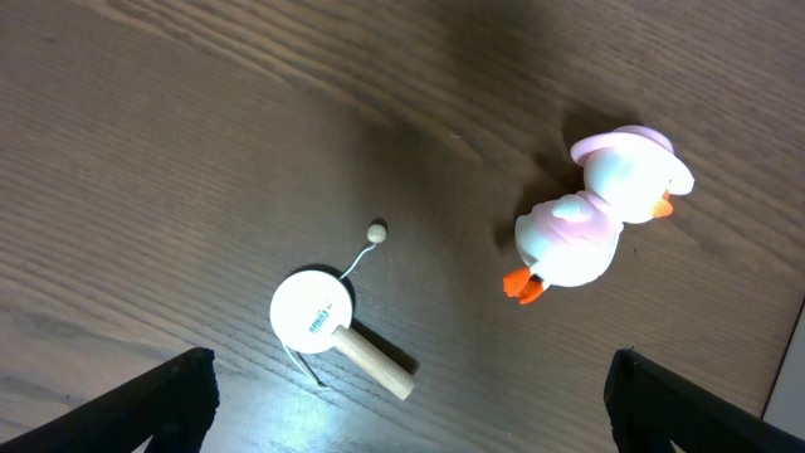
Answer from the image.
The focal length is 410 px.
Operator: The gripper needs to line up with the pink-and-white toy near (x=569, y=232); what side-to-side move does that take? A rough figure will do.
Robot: right 0.09 meters
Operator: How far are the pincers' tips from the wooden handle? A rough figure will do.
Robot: around 0.16 meters
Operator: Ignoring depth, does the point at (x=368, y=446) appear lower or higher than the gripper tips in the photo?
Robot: lower
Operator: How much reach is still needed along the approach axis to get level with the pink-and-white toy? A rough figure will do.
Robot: around 0.13 meters
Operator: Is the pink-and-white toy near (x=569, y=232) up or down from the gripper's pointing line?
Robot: down
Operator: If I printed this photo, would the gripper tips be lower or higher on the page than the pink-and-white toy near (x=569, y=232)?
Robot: lower
